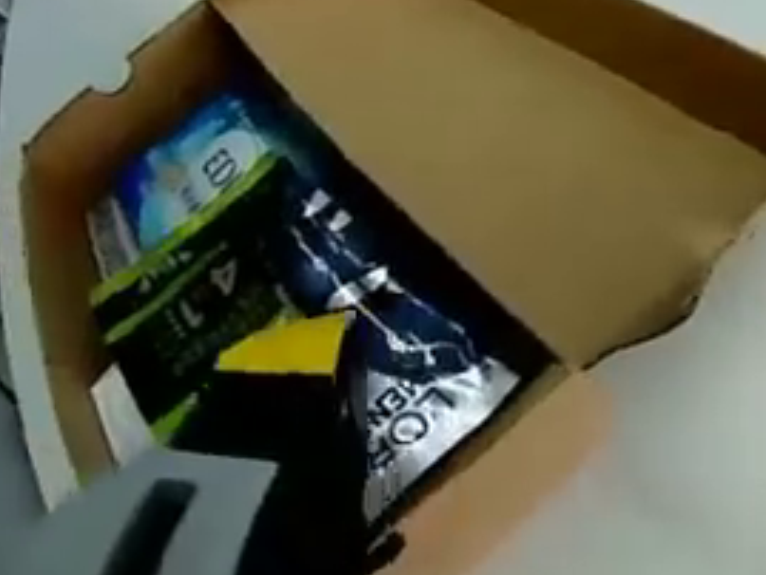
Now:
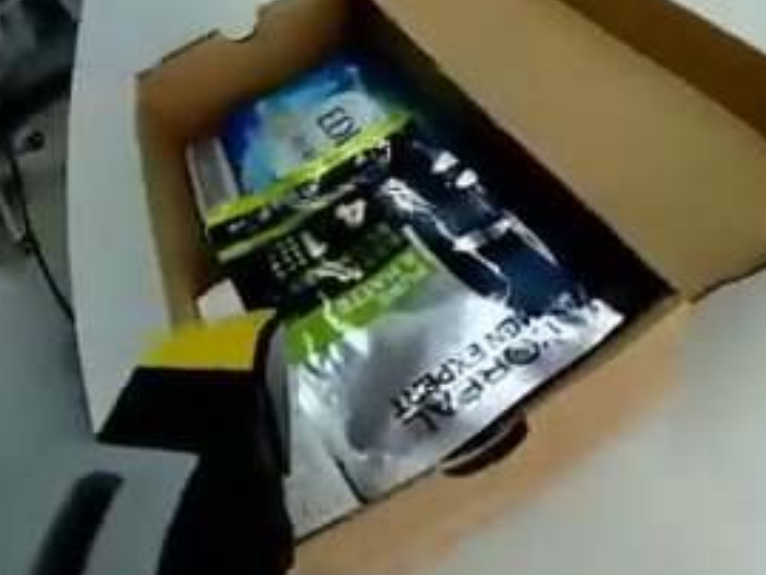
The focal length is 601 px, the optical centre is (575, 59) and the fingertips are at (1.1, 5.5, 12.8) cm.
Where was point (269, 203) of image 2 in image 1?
[147, 273]
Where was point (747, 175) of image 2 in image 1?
[670, 170]
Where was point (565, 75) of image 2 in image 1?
[443, 80]
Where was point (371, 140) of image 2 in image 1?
[245, 187]
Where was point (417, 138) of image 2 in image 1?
[290, 178]
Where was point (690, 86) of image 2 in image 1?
[603, 68]
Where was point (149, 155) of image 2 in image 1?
[35, 233]
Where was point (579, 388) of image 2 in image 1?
[474, 469]
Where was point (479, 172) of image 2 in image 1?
[352, 212]
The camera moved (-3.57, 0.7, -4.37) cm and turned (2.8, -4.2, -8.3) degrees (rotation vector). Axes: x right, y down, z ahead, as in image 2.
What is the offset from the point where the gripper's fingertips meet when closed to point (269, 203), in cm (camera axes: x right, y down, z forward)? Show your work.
Same point in image 1: (147, 273)
Lens distortion: too large to triangulate
Estimated depth ≈ 24.8 cm
Right of the camera ≈ -14.2 cm
Down from the camera ≈ 6.7 cm
From the fingertips = (right, down, depth) - fingertips = (-14.2, 6.7, 24.8) - (1.1, 5.5, 12.8) = (-15.3, 1.2, 12.0) cm
Would closing now pinch that exact spot? no
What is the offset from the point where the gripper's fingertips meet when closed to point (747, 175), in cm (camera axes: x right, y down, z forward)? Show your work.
Same point in image 1: (670, 170)
Lens distortion: too large to triangulate
Estimated depth ≈ 26.6 cm
Right of the camera ≈ 8.0 cm
Down from the camera ≈ 5.4 cm
From the fingertips = (right, down, depth) - fingertips = (8.0, 5.4, 26.6) - (1.1, 5.5, 12.8) = (6.9, -0.1, 13.8) cm
Would closing now pinch that exact spot? no
